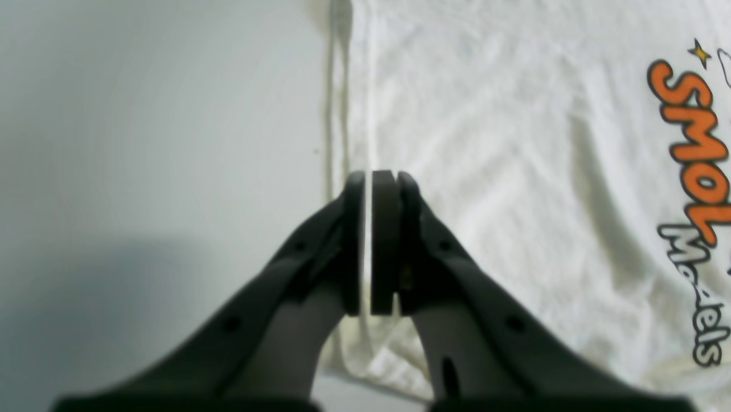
[request] I'm checking: the T-shirt seen at (x=531, y=173) further than 90 millimetres from the camera?
[reply] Yes.
[request] Is the separation between point (x=18, y=185) and the camera under 300 millimetres?
[reply] Yes.
[request] From this vantage point, how far off is point (x=403, y=100), in mm? Reply in plain English.
[reply] About 219 millimetres.
[request] what is distance of point (x=327, y=7) to the camera
Give it in mm. Reply in plain English.
[reply] Roughly 228 millimetres from the viewpoint.
[request] How far back from the lens is point (x=4, y=404), in mm? Reply in plain English.
[reply] Depth: 162 millimetres.
[request] Measure the straight-line distance from the T-shirt seen at (x=531, y=173) to point (x=99, y=153). Give it in mm. Reply in plain English.
[reply] My estimate is 261 millimetres.
